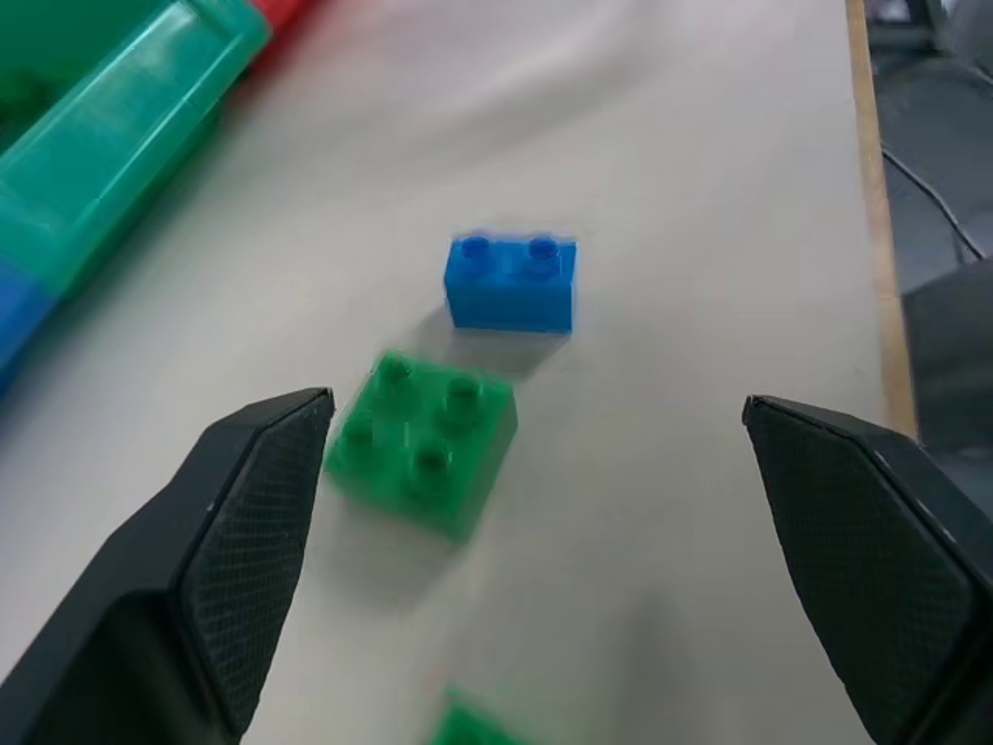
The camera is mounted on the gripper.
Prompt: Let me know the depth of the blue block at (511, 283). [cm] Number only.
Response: 15

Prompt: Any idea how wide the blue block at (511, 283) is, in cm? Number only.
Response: 3

